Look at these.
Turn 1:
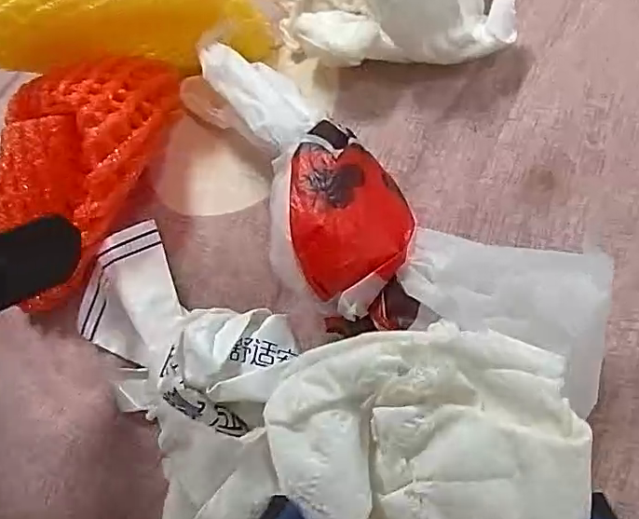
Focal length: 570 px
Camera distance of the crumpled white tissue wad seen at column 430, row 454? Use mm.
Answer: 105 mm
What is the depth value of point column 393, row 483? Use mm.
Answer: 109 mm
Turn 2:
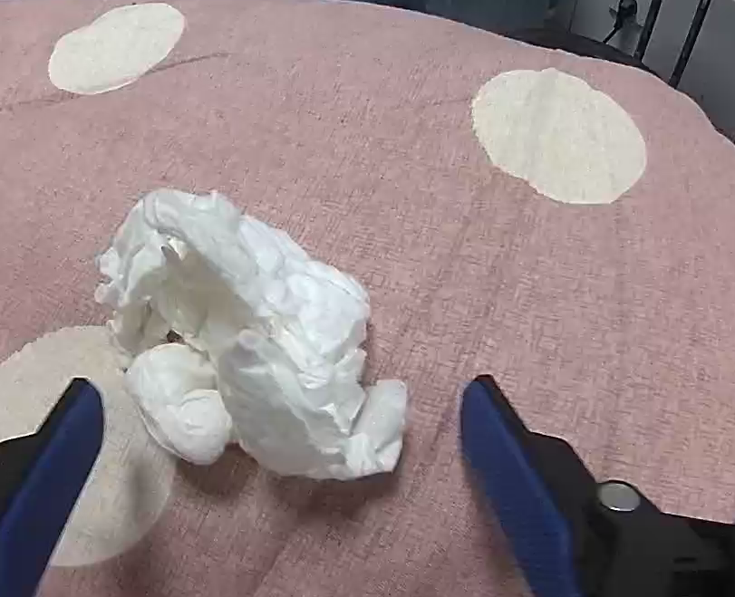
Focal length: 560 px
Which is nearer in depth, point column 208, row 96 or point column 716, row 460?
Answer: Point column 716, row 460
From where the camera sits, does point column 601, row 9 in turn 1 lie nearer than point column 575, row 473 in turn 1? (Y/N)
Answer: N
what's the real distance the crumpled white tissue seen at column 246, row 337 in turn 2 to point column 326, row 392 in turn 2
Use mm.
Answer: 19 mm
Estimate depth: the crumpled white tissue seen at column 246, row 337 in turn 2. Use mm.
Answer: 102 mm
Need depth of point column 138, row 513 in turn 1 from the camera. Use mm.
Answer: 146 mm
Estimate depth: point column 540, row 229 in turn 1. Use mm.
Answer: 128 mm
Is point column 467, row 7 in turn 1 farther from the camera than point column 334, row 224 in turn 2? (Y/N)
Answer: N
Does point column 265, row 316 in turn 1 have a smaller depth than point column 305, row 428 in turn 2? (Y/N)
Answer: N
